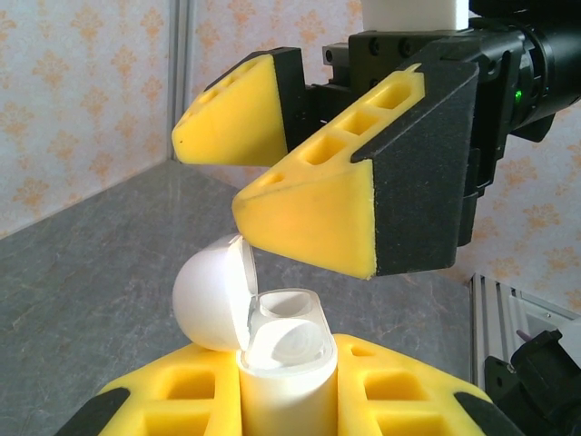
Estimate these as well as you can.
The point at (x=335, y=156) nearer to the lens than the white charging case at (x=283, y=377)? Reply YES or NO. NO.
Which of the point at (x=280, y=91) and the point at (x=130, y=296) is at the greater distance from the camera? point at (x=130, y=296)
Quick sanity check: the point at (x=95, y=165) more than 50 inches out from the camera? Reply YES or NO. NO.
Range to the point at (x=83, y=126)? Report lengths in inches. 24.7
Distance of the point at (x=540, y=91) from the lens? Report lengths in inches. 5.7
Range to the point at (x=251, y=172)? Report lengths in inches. 32.5
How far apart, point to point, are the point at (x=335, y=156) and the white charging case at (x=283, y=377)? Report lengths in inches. 2.0
